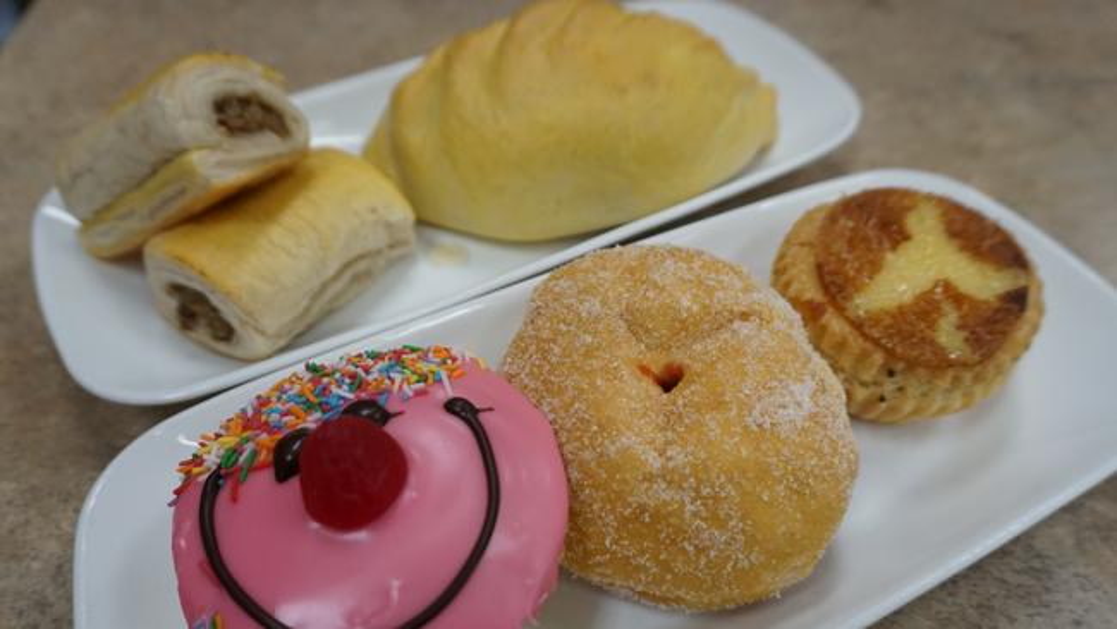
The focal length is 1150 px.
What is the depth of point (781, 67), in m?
0.451
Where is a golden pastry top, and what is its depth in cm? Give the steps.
Pixel: (921, 275)
Endpoints: (820, 229), (1019, 318)
Size in pixels = √((1019 − 820)² + (318 − 229)²) = 218 px
Physical size ≈ 6.2 cm
Depth = focal length × physical size / size in pixels = 1150 × 6.2 / 218 = 32.7 cm
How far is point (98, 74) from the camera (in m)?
0.481
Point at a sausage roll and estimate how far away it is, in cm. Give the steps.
Pixel: (277, 253)
Endpoints: (160, 311), (401, 195)
Size in pixels = √((401 − 160)² + (311 − 195)²) = 267 px
Physical size ≈ 8.0 cm
Depth = focal length × physical size / size in pixels = 1150 × 8.0 / 267 = 34.5 cm
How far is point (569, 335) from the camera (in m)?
0.291
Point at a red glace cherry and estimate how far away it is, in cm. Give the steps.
Pixel: (349, 473)
Endpoints: (327, 525), (372, 421)
Size in pixels = √((372 − 327)² + (525 − 421)²) = 113 px
Physical size ≈ 2.3 cm
Depth = focal length × physical size / size in pixels = 1150 × 2.3 / 113 = 23.4 cm
